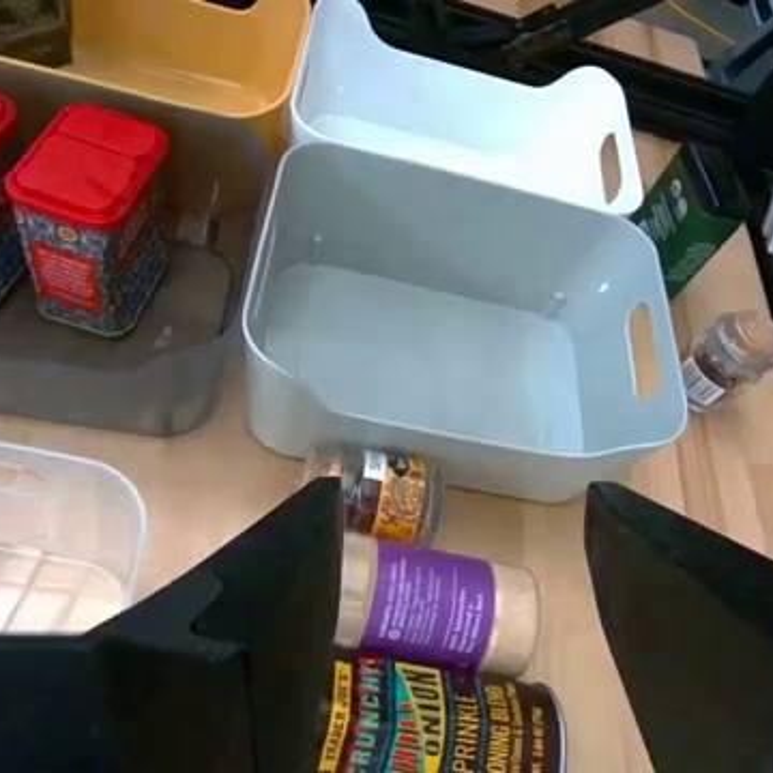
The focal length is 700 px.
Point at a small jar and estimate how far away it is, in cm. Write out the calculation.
Location: (733, 355)
Edges: (704, 331), (749, 385)
Size in the image = √((749 − 704)² + (385 − 331)²) = 70 px
Actual size ≈ 3.8 cm
Depth = focal length × actual size / size in the image = 700 × 3.8 / 70 = 38.0 cm
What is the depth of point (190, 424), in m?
0.318
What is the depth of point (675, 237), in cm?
41.8
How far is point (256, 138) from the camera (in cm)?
33.1
